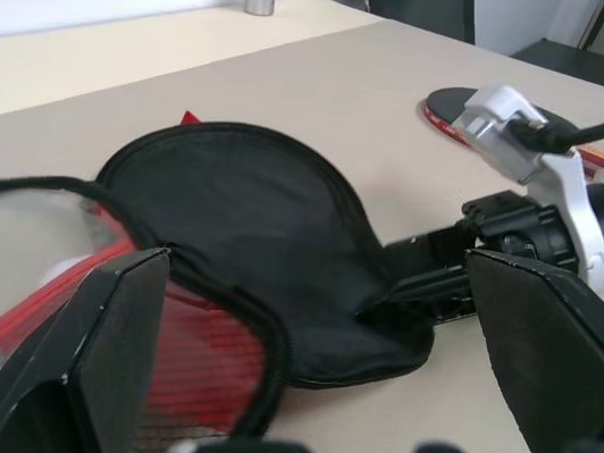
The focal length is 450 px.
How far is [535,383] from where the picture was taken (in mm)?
78

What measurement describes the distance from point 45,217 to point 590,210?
0.977 feet

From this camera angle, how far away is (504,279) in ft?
0.297

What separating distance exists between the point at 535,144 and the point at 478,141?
23 millimetres

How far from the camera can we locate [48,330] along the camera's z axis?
0.064 meters

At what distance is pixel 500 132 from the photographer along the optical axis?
0.657ft

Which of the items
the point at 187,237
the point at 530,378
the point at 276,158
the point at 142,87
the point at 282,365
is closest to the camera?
the point at 530,378

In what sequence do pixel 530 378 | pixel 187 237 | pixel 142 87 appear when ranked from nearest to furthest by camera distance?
pixel 530 378 < pixel 187 237 < pixel 142 87

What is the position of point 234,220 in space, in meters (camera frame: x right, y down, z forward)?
(-0.044, -0.004, 0.290)

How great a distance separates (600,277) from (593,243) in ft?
0.054

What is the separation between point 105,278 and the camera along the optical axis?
0.247 feet

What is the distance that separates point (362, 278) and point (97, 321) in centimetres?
20.7

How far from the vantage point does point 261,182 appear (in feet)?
1.054

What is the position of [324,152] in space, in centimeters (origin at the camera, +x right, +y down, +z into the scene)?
(1.9, -6.3, 38.9)

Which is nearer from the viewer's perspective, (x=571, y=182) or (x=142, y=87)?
(x=571, y=182)

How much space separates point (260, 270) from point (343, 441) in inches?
4.06

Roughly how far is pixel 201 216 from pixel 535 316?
0.236 meters

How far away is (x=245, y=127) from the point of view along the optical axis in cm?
36.6

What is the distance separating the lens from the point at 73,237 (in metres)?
0.262

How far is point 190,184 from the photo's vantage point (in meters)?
0.310

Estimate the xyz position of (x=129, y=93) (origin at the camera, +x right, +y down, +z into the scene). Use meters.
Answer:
(-0.170, -0.131, 0.435)

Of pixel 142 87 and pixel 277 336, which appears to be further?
pixel 142 87

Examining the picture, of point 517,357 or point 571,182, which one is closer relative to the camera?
point 517,357
